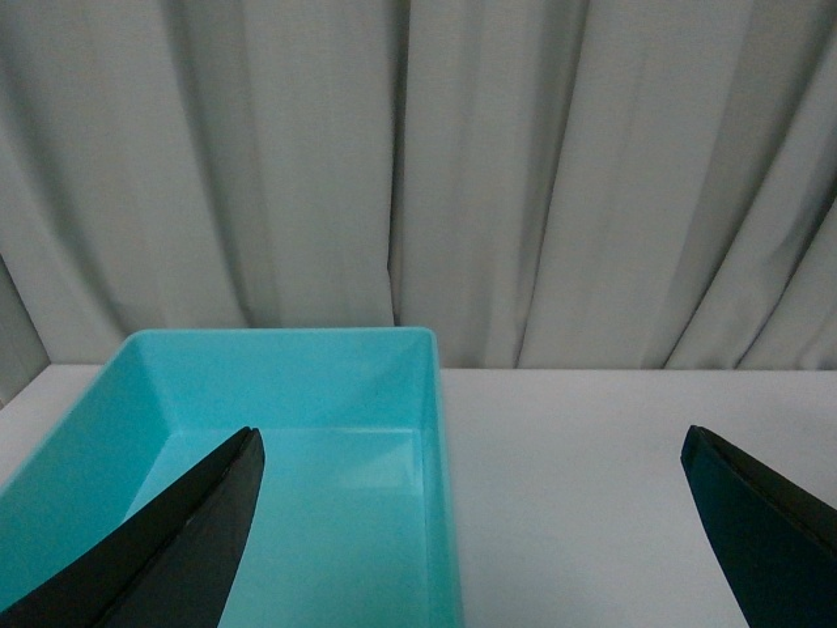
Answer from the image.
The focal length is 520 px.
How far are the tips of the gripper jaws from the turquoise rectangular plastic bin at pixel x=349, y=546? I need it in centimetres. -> 29.7 cm.
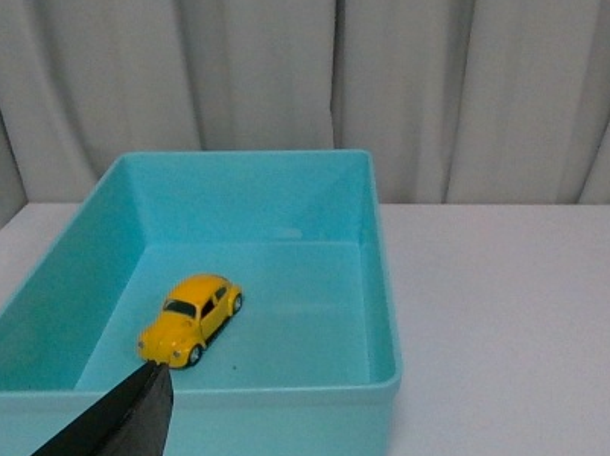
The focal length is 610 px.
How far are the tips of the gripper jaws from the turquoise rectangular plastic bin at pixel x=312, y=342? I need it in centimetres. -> 38.8 cm.
